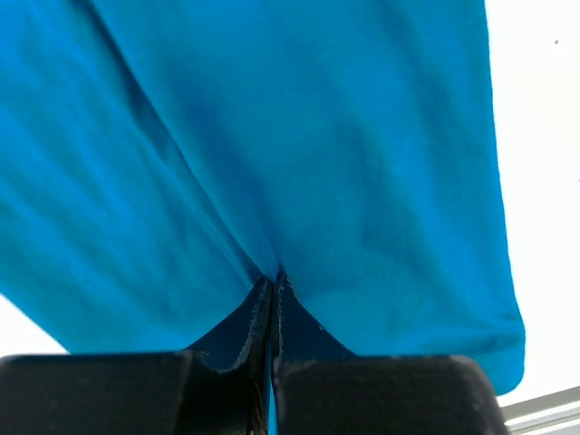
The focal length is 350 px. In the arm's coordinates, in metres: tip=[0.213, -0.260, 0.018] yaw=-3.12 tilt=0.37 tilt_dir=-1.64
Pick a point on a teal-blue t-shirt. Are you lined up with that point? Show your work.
Teal-blue t-shirt: pixel (196, 147)
Going straight down, the gripper lands at: (276, 274)
Gap right in the image ≈ -0.028 m
Gap up in the image ≈ 0.056 m
Image right, in the arm's axes = (cos(yaw), sin(yaw)) = (cos(-3.12), sin(-3.12)) = (-1.000, -0.022)
Image up, in the arm's axes = (-sin(yaw), cos(yaw)) = (0.022, -1.000)
Move = gap right · image right + gap up · image up = -0.028 · (-1.000, -0.022) + 0.056 · (0.022, -1.000) = (0.029, -0.055) m
Goal = tip + move = (0.213, -0.260) + (0.029, -0.055) = (0.242, -0.315) m
Distance to move = √(0.029² + (-0.055)²) = 0.062 m
Lined up (within 0.02 m)? 0.062 ≥ 0.02, so no
